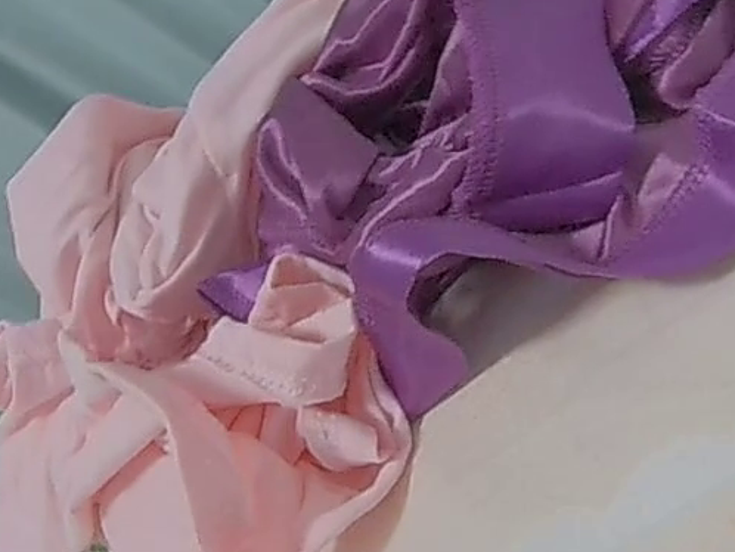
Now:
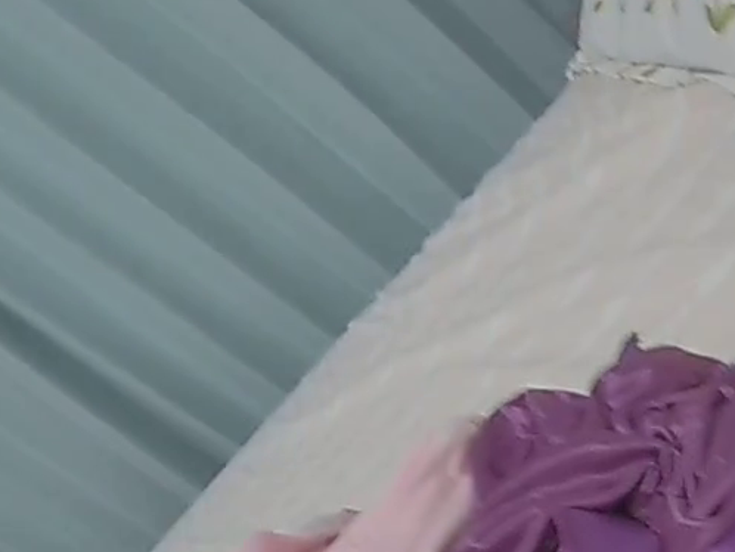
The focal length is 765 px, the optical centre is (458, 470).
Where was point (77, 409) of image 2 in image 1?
[18, 116]
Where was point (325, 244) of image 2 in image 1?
out of view
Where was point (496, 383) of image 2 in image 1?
out of view
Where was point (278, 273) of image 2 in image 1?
out of view
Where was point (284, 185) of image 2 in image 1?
out of view
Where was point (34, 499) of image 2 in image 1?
out of view
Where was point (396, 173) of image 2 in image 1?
out of view
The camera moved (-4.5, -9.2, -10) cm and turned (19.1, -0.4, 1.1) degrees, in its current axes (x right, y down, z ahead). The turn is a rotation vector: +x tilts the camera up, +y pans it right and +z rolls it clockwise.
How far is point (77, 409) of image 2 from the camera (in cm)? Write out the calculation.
Match in image 1: (18, 116)
Lens distortion: too large to triangulate
Estimated depth: about 166.9 cm
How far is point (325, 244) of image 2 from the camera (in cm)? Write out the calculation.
Match in image 1: out of view, so can't triangulate
Estimated depth: about 152.9 cm
